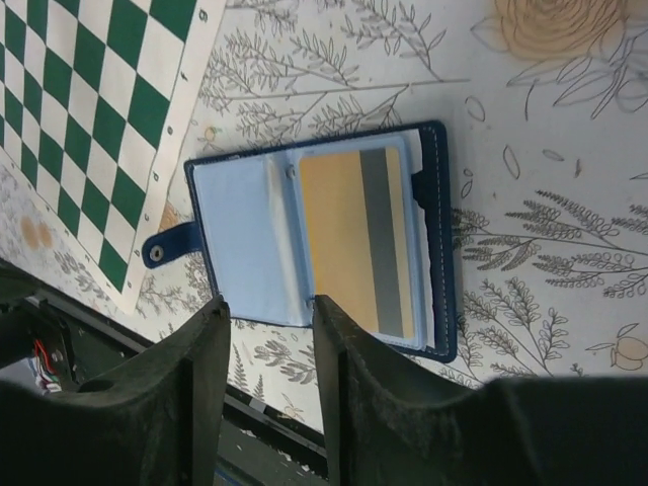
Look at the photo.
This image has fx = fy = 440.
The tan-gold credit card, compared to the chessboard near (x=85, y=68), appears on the right side in the image.
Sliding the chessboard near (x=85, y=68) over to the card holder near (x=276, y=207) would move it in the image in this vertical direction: down.
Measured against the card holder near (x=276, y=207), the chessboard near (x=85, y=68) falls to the left in the image.
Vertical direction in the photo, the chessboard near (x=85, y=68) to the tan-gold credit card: down.
